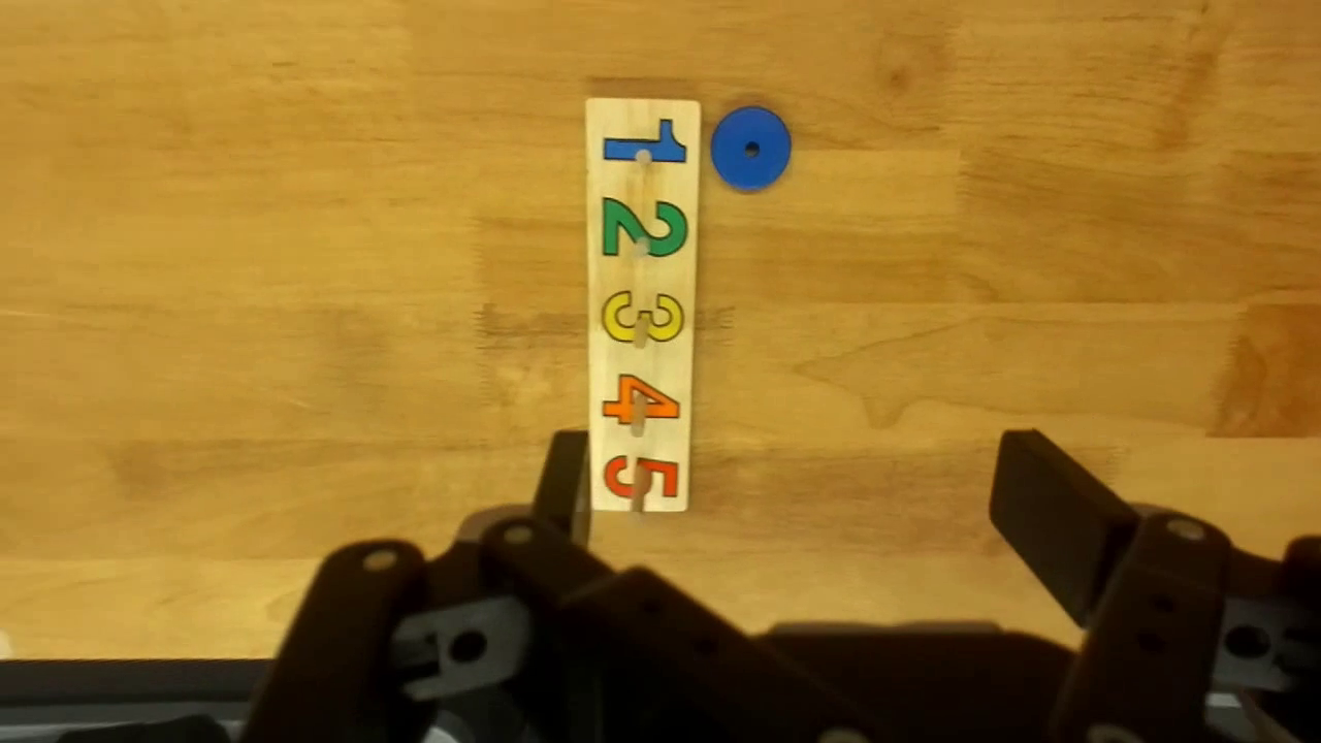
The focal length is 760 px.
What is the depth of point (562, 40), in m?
0.358
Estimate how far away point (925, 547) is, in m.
0.444
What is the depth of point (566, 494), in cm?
12.8
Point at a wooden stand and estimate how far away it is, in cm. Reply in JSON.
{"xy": [662, 275], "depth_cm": 39.2}
